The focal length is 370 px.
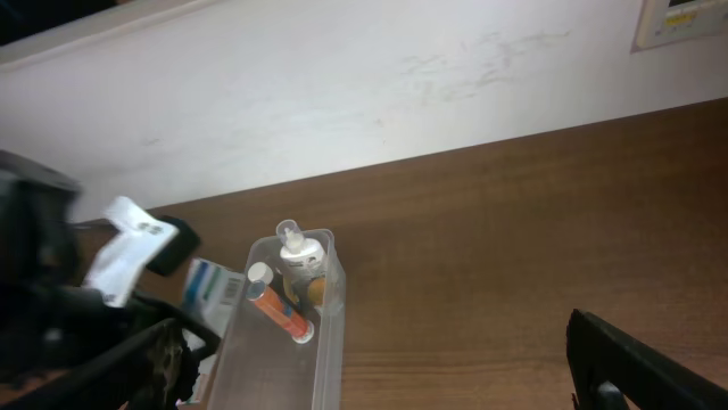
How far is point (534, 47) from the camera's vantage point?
1.861 ft

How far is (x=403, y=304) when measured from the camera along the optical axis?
0.538m

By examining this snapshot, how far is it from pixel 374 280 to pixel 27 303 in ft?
1.402

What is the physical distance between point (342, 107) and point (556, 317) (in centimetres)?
46.5

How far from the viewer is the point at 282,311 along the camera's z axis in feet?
1.573

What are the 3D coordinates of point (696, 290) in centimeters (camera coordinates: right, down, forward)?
(40.9, 10.6, 44.5)

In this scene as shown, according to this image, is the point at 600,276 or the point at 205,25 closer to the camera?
the point at 600,276

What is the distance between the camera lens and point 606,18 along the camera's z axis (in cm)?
53.3

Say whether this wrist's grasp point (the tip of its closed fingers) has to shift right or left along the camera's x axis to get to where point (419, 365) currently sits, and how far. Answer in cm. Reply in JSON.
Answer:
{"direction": "right", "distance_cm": 7.6}

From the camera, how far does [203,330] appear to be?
31.3 cm

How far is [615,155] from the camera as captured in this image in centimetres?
60.8

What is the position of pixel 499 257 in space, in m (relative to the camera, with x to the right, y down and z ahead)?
(0.206, 0.080, 0.544)

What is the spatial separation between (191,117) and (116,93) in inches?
5.07

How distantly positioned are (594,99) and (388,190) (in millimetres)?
391

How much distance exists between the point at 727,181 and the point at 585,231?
21.2 centimetres

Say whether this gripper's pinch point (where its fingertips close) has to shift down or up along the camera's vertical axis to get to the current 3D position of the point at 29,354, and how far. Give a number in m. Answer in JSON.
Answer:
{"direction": "down", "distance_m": 0.055}

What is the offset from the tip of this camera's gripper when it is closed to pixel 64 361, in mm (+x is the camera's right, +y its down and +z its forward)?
(-189, 66, 138)

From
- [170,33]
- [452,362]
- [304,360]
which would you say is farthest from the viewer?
[170,33]

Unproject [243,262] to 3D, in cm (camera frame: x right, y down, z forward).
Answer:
(-21.5, 10.8, 67.9)

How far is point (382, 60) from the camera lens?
0.591 meters

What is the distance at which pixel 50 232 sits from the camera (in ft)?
0.684

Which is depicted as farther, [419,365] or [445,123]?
[445,123]

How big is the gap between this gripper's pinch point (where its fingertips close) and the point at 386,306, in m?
0.464

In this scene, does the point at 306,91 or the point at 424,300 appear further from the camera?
the point at 306,91

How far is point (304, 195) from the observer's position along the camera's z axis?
75.6cm

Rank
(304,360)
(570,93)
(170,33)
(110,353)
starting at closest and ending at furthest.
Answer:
(110,353)
(304,360)
(170,33)
(570,93)

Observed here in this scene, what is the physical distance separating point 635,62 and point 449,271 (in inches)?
17.60
